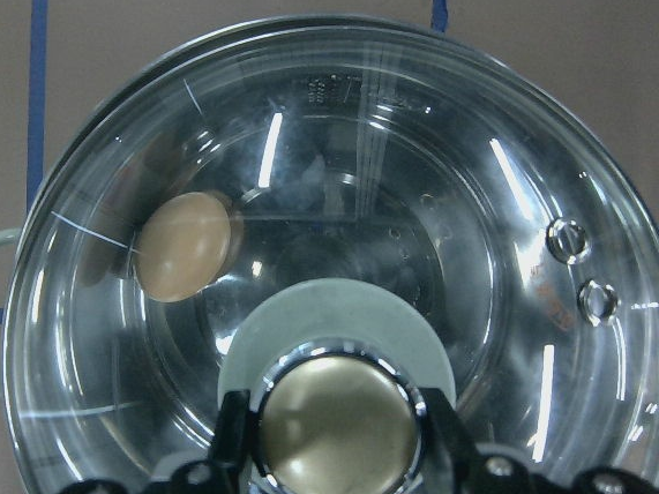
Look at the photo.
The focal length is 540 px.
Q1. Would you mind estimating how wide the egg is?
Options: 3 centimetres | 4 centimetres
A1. 4 centimetres

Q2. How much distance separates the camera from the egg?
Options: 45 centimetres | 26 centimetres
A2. 26 centimetres

